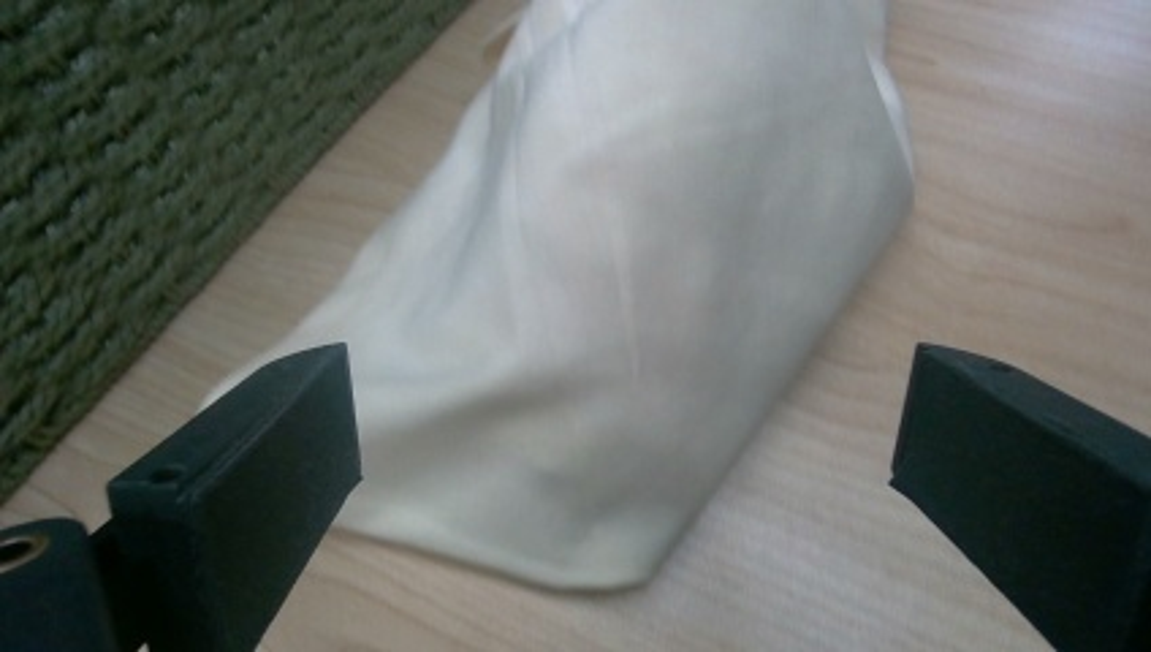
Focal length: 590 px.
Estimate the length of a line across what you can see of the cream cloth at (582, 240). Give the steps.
Physical size ≈ 12.6 cm
Opposite edges: (453, 138), (777, 394)
Apparent size = sqrt((777 - 453)^2 + (394 - 138)^2) = 413 px
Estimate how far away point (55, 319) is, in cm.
15.1
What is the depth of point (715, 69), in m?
0.14
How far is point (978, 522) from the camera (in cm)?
7.7
